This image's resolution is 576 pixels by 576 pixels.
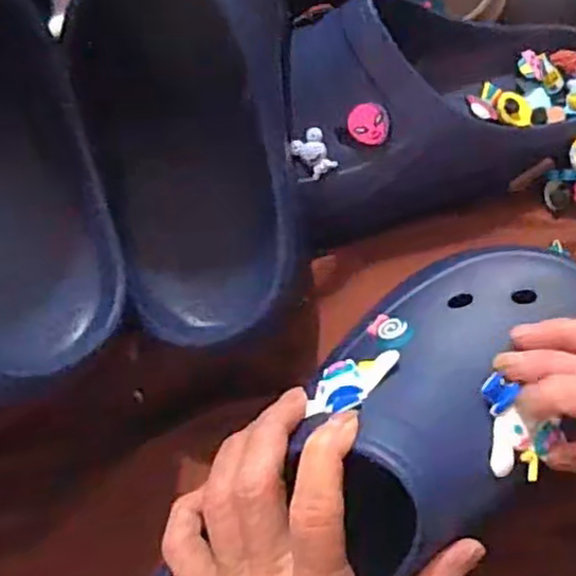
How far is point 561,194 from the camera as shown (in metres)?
0.403

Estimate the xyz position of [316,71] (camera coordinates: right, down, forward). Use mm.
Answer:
(17, -123, 391)

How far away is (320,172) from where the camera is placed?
389 millimetres

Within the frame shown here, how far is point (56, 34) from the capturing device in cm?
32.0

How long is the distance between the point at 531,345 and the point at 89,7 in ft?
0.810

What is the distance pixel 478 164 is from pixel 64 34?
0.227m

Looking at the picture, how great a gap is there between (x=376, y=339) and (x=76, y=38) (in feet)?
0.631

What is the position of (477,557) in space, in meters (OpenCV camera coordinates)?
(0.079, 0.108, 0.288)

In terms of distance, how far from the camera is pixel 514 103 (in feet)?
1.333

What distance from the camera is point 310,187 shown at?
39.5cm

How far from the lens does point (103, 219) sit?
0.344m

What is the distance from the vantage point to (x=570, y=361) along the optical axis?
0.298 meters

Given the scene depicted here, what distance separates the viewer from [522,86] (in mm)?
422

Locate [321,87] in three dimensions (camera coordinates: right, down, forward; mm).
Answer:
(20, -114, 390)

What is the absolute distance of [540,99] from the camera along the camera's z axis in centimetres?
41.5

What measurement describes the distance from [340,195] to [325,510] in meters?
0.175

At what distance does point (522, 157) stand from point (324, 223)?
126 mm
